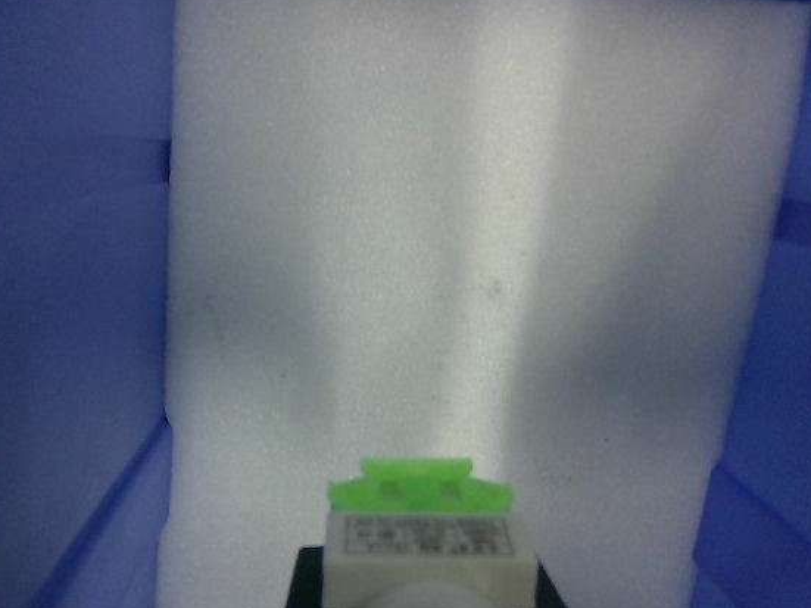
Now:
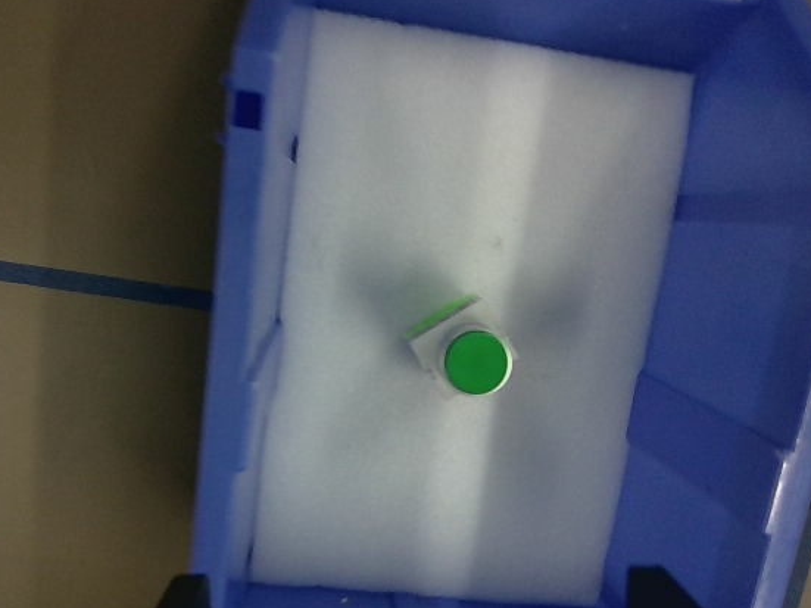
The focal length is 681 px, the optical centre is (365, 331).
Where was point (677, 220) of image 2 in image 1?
[780, 237]
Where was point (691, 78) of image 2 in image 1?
[806, 12]
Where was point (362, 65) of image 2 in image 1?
[263, 16]
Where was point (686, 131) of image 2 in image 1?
[797, 99]
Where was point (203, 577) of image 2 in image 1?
on the gripper
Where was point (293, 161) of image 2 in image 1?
[164, 180]
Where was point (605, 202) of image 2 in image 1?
[665, 218]
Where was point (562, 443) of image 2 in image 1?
[599, 569]
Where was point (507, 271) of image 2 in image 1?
[511, 331]
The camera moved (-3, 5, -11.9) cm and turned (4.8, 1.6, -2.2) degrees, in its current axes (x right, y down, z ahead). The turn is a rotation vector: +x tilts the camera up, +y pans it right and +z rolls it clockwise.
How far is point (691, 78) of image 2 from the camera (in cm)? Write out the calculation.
Match in image 1: (806, 12)
Lens distortion: small
Without the rotation = (806, 12) rotated by (-4.8, -1.6, 2.2) degrees = (776, 100)
Parallax in x = 776 − 691 = 85 px
Pixels from centre = 776 − 365 = 411 px
Depth = (focal length × move right − pixels from centre × move ahead) ÷ parallax = (681 × (-3) − 411 × (-11.9)) ÷ 85 = (-2043 − (-4890.9)) ÷ 85 = 2847.9 ÷ 85 = 33.5 cm
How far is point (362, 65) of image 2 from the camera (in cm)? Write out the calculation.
Match in image 1: (263, 16)
Lens distortion: small
Without the rotation = (263, 16) rotated by (-4.8, -1.6, 2.2) degrees = (258, 78)
Parallax in x = 258 − 362 = -104 px
Pixels from centre = 258 − 365 = -107 px
Depth = (focal length × move right − pixels from centre × move ahead) ÷ parallax = (681 × (-3) − (-107) × (-11.9)) ÷ (-104) = (-2043 − 1273.3) ÷ (-104) = -3316.3 ÷ (-104) = 31.9 cm
